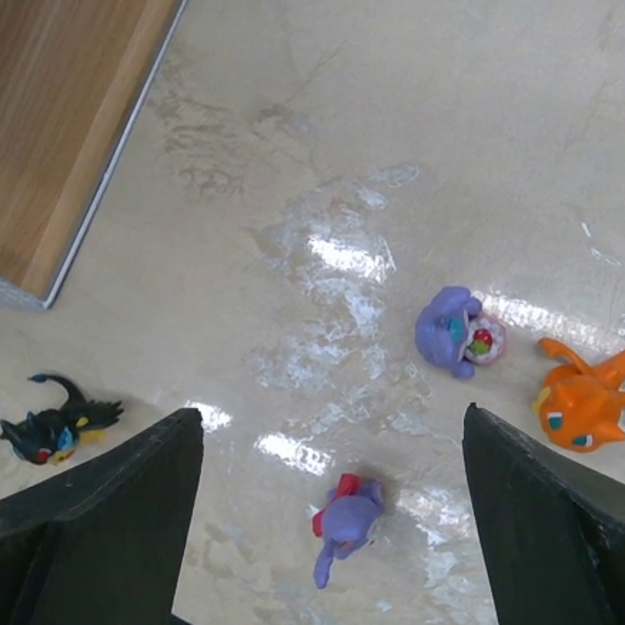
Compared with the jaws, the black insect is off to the left.
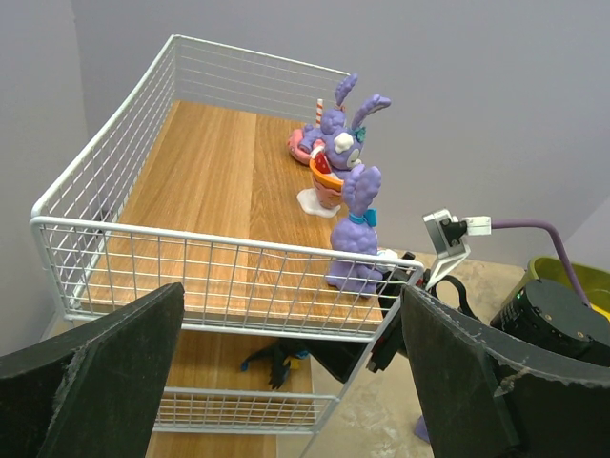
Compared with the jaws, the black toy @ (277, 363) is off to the left.
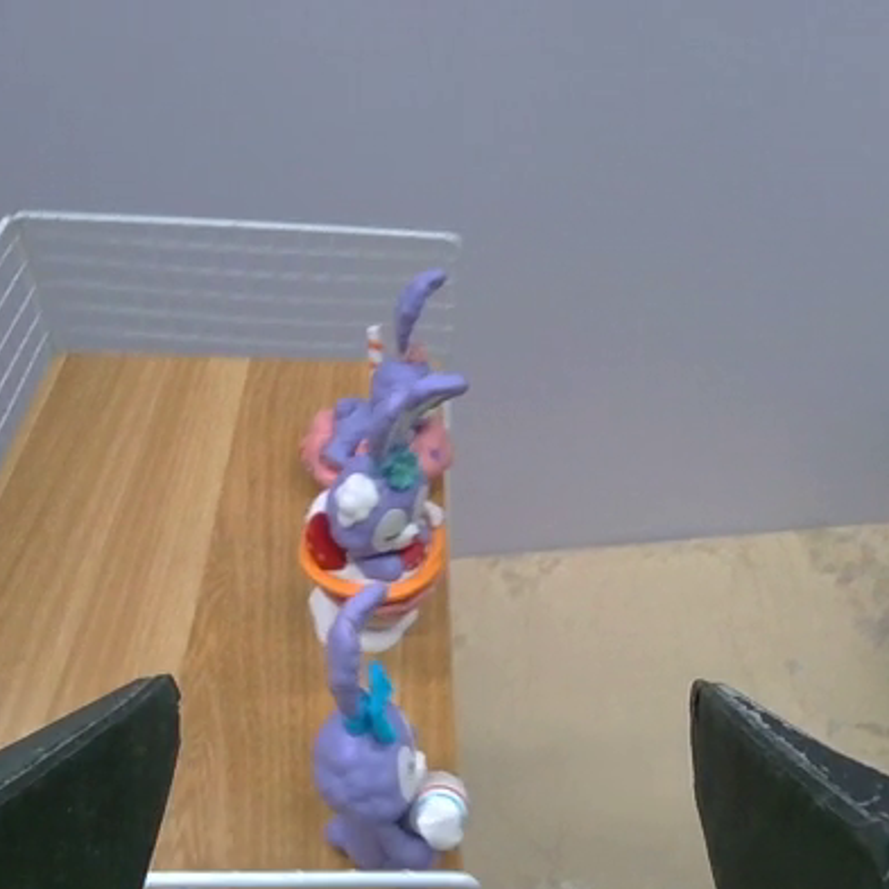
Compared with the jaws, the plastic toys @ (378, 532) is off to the left.
